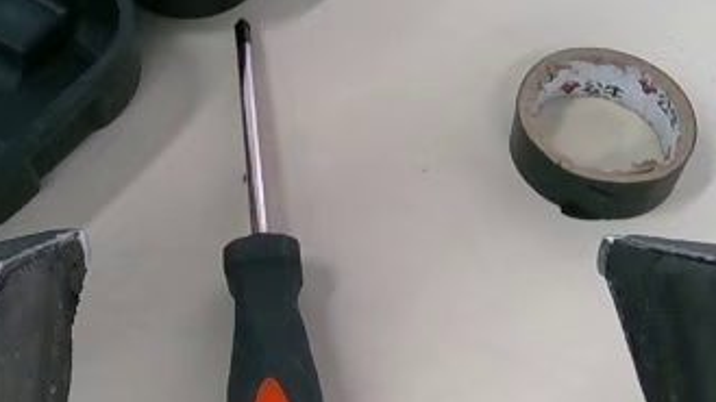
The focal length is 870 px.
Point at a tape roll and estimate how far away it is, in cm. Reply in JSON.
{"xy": [593, 194], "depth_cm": 24.5}
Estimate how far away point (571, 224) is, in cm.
25.3
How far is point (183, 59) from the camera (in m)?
0.295
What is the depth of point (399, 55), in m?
0.293
